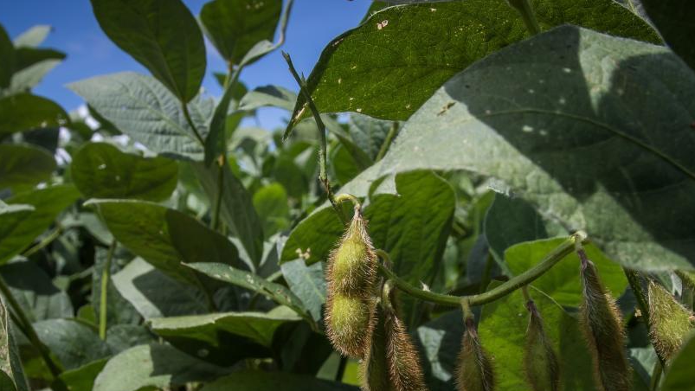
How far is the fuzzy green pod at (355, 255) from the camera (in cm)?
17.8
